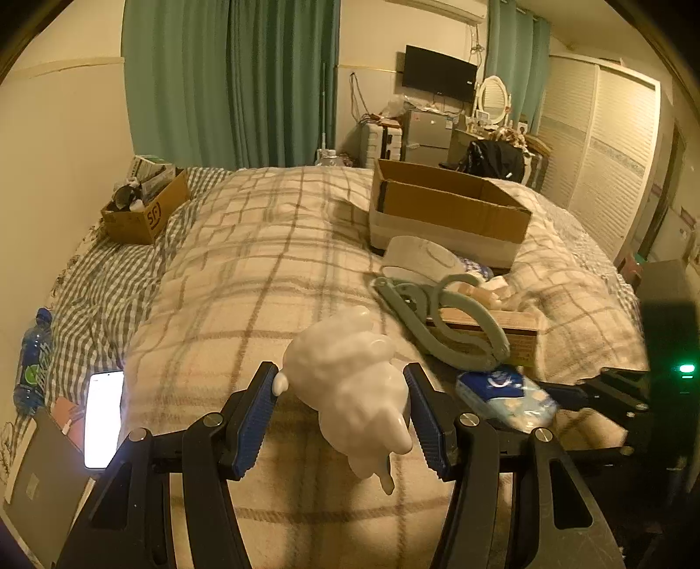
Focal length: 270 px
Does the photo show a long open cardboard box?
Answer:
yes
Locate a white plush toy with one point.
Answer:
column 350, row 385
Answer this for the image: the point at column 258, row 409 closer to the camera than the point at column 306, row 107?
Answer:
yes
